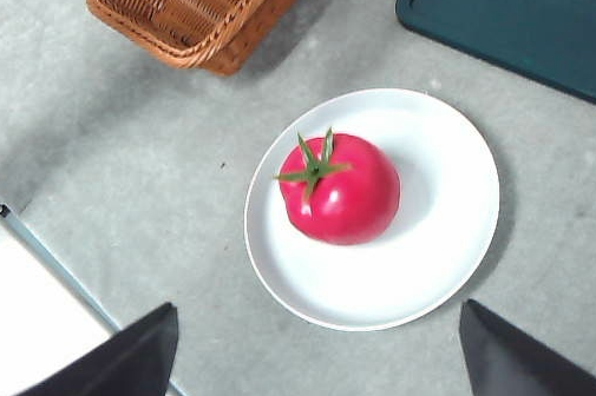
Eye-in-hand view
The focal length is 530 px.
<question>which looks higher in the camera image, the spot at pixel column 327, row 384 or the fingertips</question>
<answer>The fingertips are higher in the camera image.</answer>
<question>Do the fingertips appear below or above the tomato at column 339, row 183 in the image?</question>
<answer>The fingertips appear below the tomato at column 339, row 183 in the image.</answer>
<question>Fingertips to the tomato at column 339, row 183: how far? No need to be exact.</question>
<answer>Distance is 22 cm.</answer>
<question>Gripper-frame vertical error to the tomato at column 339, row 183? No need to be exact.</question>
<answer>The gripper should go 5 cm down.</answer>
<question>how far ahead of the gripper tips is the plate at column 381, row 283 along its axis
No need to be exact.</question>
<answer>21 cm or so.</answer>
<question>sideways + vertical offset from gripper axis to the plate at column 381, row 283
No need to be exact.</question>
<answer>It's 4 cm right and 12 cm down.</answer>
